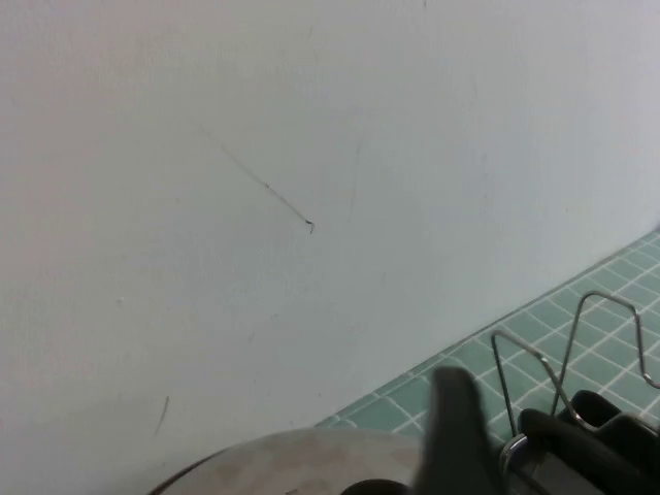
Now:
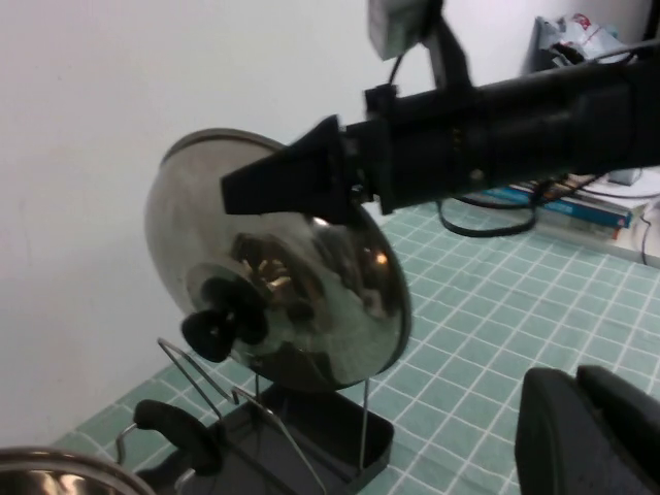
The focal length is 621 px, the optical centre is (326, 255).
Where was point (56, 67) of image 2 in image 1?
[440, 19]
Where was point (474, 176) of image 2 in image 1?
moved
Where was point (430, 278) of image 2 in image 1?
out of view
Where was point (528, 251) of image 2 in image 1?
out of view
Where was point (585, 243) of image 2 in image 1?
out of view
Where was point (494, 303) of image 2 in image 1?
out of view
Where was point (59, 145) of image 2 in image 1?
[416, 110]
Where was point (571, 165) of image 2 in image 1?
moved
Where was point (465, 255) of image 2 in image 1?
out of view
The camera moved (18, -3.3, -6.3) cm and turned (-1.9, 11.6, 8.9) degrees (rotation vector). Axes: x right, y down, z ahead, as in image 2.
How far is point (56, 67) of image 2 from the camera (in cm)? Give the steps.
Same point in image 1: (440, 19)
Lens distortion: small
With the camera's turn undone = (440, 19) rotated by (1.9, -11.6, -8.9) degrees = (275, -7)
Disparity in x = 275 - 56 = 219 px
Pixels from centre = 275 - 326 = -51 px
Depth = (focal length * move right - pixels from centre * move ahead) / disparity = (621 * 18 - (-51) * (-6.3)) / 219 = (11178 - 321.3) / 219 = 10856.7 / 219 = 49.6 cm
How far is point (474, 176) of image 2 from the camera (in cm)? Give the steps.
Same point in image 1: it moved, so can't triangulate
Depth ≈ 30.8 cm
